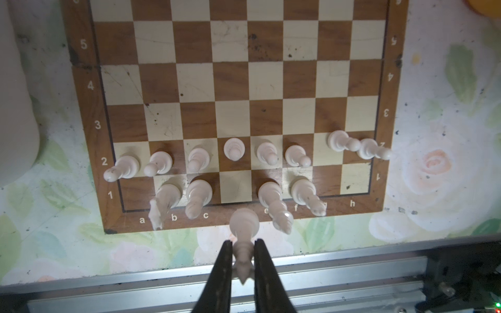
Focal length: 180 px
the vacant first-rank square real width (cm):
2.5
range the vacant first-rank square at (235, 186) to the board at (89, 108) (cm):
11.8
